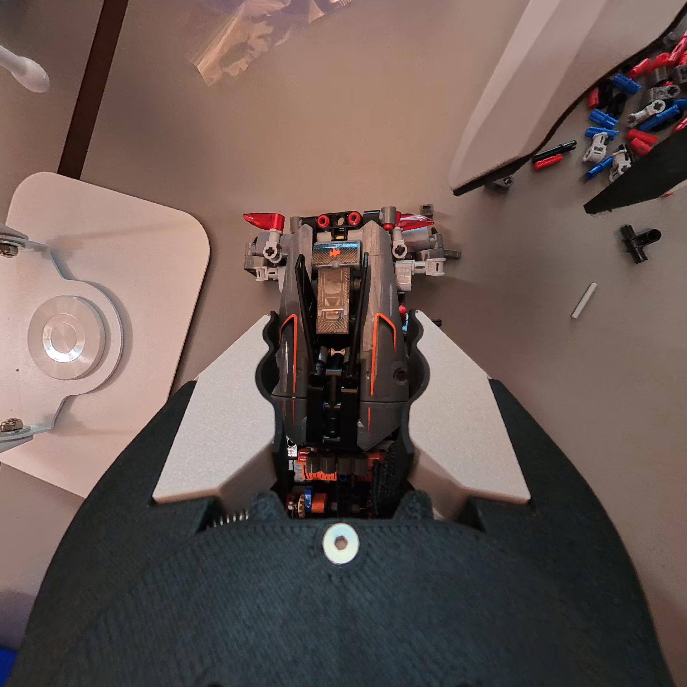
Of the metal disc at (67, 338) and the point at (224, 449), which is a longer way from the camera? the metal disc at (67, 338)
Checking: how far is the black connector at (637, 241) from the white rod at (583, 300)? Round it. 2 in
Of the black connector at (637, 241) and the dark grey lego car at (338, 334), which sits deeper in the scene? the black connector
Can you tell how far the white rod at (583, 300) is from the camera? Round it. 7 in
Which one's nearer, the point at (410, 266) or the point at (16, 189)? the point at (410, 266)
